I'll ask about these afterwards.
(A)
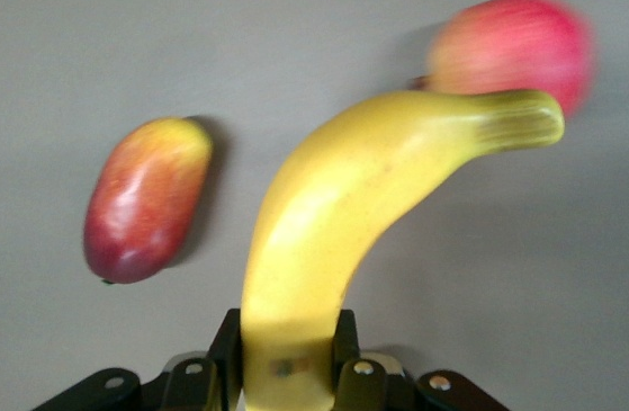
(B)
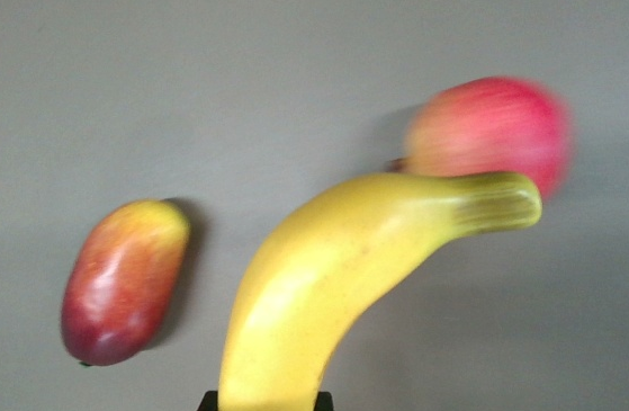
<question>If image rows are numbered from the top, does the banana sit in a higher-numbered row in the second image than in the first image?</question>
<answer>yes</answer>
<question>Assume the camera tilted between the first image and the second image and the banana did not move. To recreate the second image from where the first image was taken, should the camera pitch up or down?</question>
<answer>up</answer>
